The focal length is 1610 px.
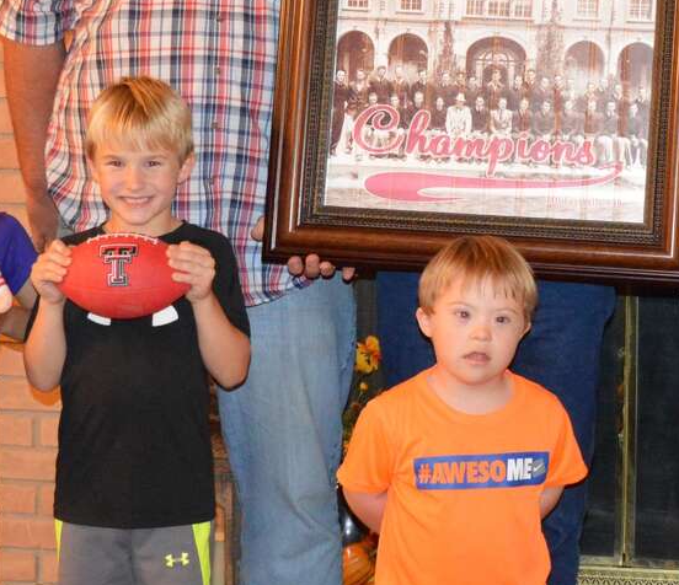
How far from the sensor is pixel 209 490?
257 cm

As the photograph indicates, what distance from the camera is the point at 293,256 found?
2.65m

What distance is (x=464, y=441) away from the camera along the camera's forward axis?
2.34m

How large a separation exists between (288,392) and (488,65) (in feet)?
2.23

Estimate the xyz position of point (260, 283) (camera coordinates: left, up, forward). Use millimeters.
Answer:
(135, 16, 2787)

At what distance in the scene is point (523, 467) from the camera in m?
2.35

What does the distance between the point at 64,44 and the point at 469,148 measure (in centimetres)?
83

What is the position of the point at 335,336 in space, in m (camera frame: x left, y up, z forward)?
(0.01, -0.08, 2.88)

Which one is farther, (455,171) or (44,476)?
(44,476)

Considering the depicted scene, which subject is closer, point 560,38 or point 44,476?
point 560,38

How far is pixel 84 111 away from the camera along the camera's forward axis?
2777mm

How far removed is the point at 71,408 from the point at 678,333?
1573 mm

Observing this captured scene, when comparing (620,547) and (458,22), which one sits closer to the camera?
(458,22)

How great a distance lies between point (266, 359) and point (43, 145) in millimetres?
587

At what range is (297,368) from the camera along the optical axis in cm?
282

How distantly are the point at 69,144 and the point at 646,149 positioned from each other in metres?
0.99

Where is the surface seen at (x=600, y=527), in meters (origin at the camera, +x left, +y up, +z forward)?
(-0.59, -0.54, 3.64)

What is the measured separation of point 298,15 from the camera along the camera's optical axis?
8.63ft

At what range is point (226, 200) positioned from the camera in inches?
109

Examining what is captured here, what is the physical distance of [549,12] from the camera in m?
2.56

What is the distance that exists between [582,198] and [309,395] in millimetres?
624
